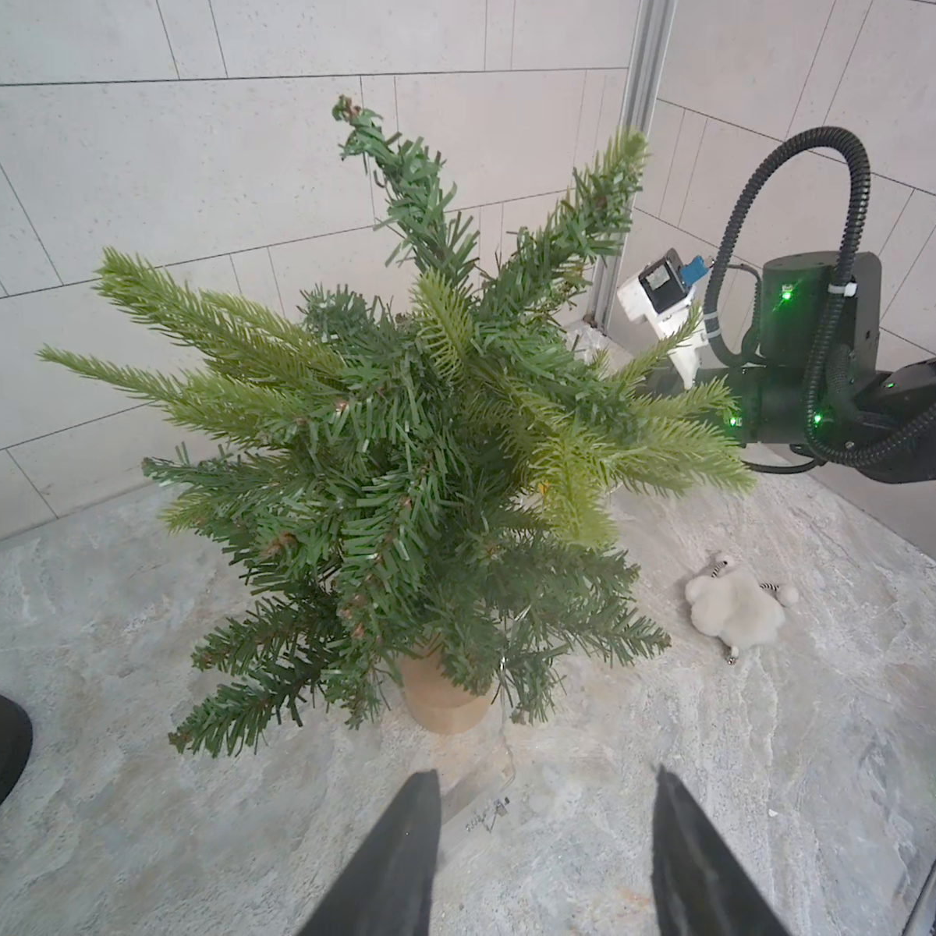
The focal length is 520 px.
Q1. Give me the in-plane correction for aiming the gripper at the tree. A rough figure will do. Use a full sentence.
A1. For a straight-on approach to the tree, shift the end effector 51 millimetres left and 2 millimetres up.

